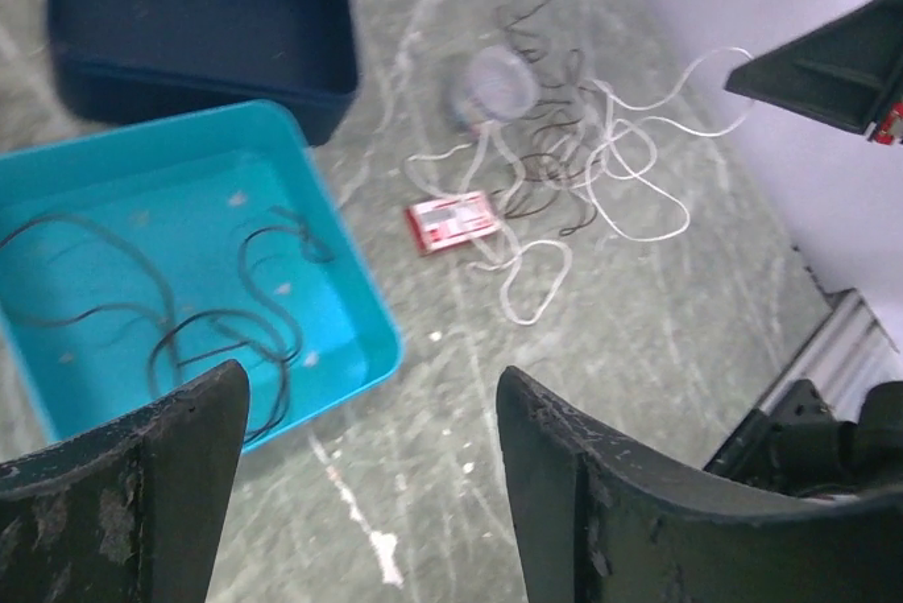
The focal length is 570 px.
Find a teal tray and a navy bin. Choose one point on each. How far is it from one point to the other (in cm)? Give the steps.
Teal tray: pixel (195, 178), depth ≈ 36.8 cm
Navy bin: pixel (164, 52), depth ≈ 38.4 cm
Difference across the image ≈ 9.4 cm
Depth difference = 38.4 - 36.8 = 1.6 cm
Distance = sqrt(difference across the image^2 + depth difference^2) = sqrt(9.4^2 + 1.6^2) = 9.5 cm
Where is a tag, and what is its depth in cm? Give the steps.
Location: (447, 221)
Edges: (447, 198), (461, 243)
Size in pixels = sqrt((461 - 447)^2 + (243 - 198)^2) = 47 px
Actual size ≈ 3.7 cm
Depth = focal length * actual size / size in pixels = 570 * 3.7 / 47 = 44.9 cm
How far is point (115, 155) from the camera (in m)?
0.318
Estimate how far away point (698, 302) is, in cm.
55.3
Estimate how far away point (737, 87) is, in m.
0.340
